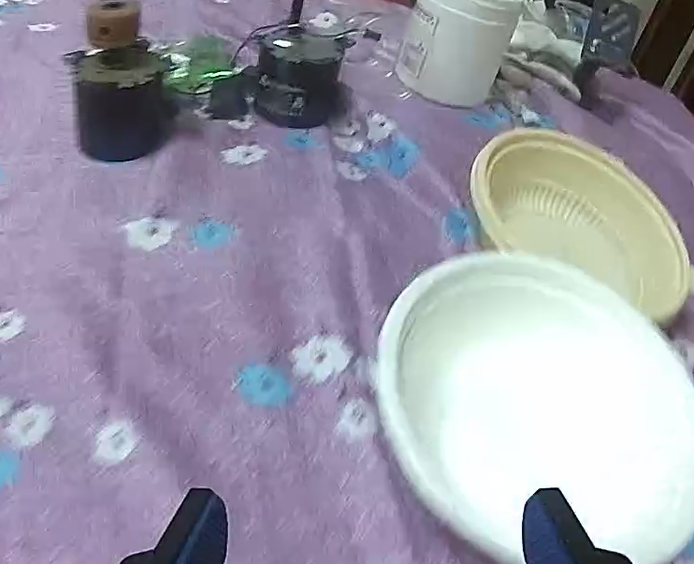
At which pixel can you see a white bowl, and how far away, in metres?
(547,400), 0.242 metres

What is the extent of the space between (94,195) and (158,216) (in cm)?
4.5

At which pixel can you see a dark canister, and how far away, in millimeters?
(117, 110), 314 millimeters

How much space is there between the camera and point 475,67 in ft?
1.466

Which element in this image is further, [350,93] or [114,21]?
[350,93]

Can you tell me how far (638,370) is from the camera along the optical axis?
0.240 metres

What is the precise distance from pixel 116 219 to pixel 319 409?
156 millimetres

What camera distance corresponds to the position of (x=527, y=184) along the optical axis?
1.182 feet

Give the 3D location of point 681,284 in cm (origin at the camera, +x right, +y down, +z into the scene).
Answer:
(19.4, -0.3, 29.5)

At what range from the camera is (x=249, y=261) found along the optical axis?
0.964 feet

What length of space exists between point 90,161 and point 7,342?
14.2cm

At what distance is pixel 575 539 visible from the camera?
8.6cm

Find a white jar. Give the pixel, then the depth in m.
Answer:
[458,31], 0.422 m

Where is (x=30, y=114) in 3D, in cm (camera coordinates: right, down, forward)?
(-22.5, -12.5, 35.5)

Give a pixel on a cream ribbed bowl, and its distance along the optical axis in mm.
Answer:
[575,223], 372 mm

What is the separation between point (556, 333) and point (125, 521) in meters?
0.203

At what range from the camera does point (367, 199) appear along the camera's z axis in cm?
34.8

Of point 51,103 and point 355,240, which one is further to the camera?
point 51,103

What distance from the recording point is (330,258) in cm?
30.7

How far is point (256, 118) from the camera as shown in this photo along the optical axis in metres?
0.398

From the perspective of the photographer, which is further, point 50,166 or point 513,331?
point 50,166
